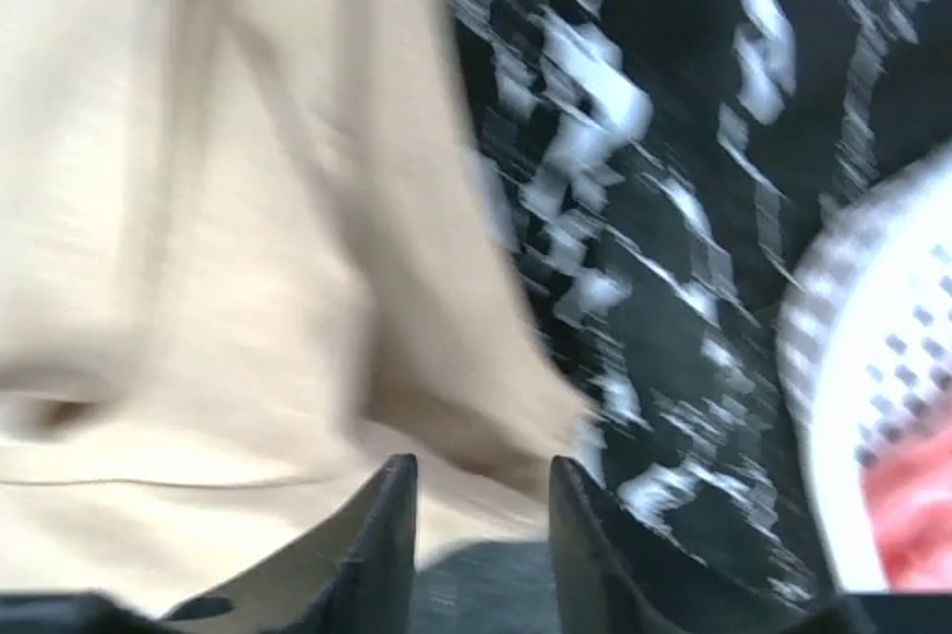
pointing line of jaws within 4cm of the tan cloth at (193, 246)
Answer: no
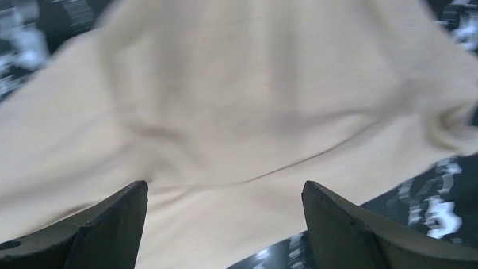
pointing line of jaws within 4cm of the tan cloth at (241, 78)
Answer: yes
